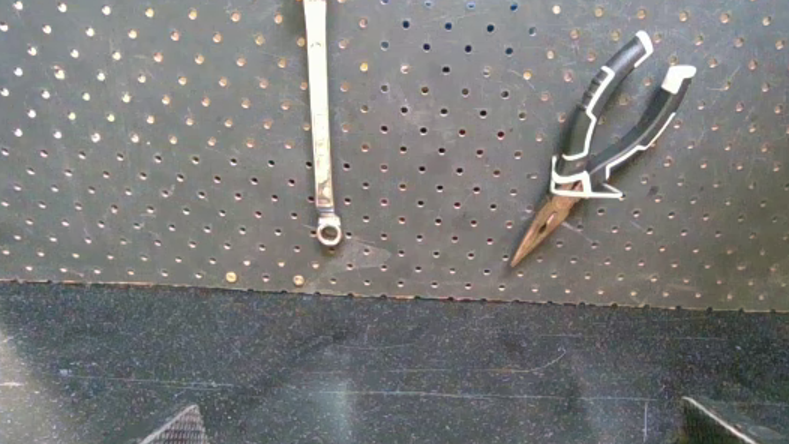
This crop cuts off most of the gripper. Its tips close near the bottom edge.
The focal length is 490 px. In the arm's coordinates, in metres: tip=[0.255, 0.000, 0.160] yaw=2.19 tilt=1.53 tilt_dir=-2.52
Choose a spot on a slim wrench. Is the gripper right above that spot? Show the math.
Slim wrench: pixel (314, 35)
Spot straight below the gripper: below the picture
Offset right in the picture ≈ -0.088 m
Offset up in the picture ≈ 0.241 m
Picture right, in the arm's axes = (cos(yaw), sin(yaw)) = (cos(2.19), sin(2.19)) = (-0.580, 0.814)
Picture up, in the arm's axes = (-sin(yaw), cos(yaw)) = (-0.814, -0.580)
Move = offset right · picture right + offset up · picture up = -0.088 · (-0.580, 0.814) + 0.241 · (-0.814, -0.580) = (-0.145, -0.211) m
Target = tip + move = (0.255, 0.000) + (-0.145, -0.211) = (0.110, -0.211) m
Length of the move = √((-0.145)² + (-0.211)²) = 0.256 m
Lined up (within 0.02 m)? 0.256 ≥ 0.02, so no
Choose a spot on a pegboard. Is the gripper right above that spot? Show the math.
Pegboard: pixel (137, 180)
Spot straight below the gripper: below the picture
Offset right in the picture ≈ -0.221 m
Offset up in the picture ≈ 0.242 m
Picture right, in the arm's axes = (cos(yaw), sin(yaw)) = (cos(2.19), sin(2.19)) = (-0.580, 0.814)
Picture up, in the arm's axes = (-sin(yaw), cos(yaw)) = (-0.814, -0.580)
Move = offset right · picture right + offset up · picture up = -0.221 · (-0.580, 0.814) + 0.242 · (-0.814, -0.580) = (-0.069, -0.320) m
Target = tip + move = (0.255, 0.000) + (-0.069, -0.320) = (0.186, -0.320) m
Length of the move = √((-0.069)² + (-0.320)²) = 0.327 m
Lined up (within 0.02 m)? 0.327 ≥ 0.02, so no
